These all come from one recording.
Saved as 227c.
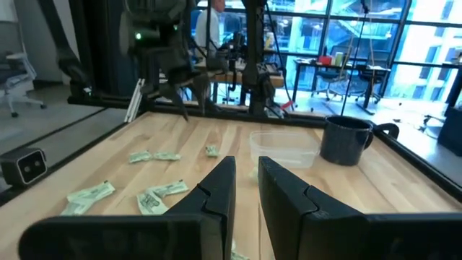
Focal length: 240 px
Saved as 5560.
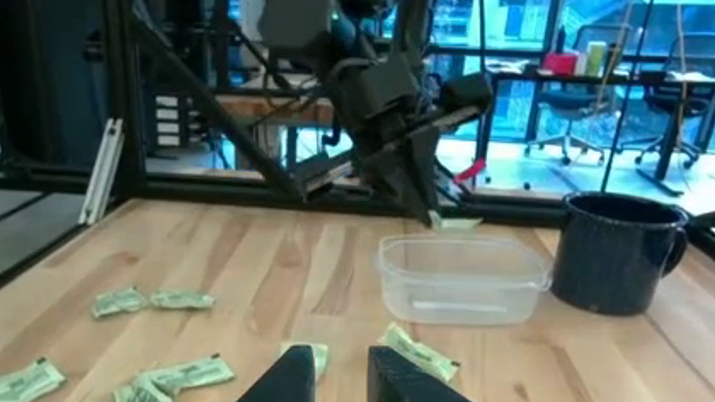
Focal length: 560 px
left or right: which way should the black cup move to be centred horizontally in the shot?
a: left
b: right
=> a: left
